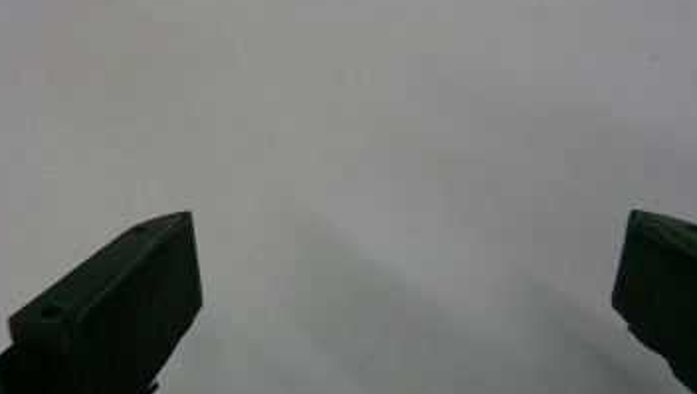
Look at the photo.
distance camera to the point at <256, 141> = 6.4in
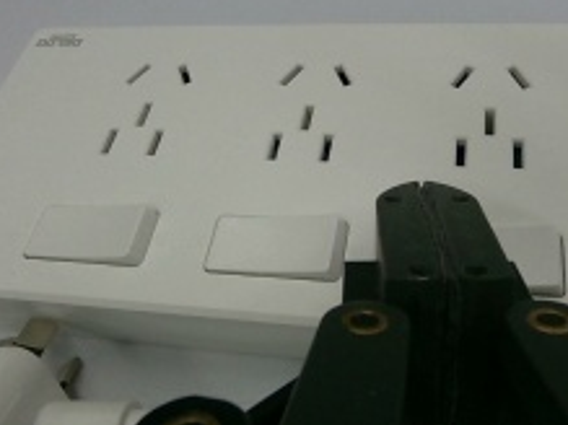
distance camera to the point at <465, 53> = 5.4in
